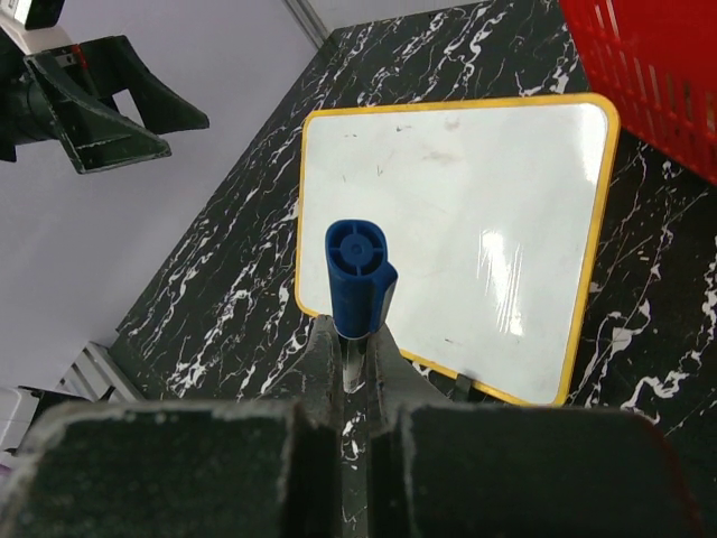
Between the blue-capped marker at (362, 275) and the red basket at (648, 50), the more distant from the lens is the red basket.
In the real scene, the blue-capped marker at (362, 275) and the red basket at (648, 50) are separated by 313 millimeters, point to point.
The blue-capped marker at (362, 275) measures 16 millimeters across.
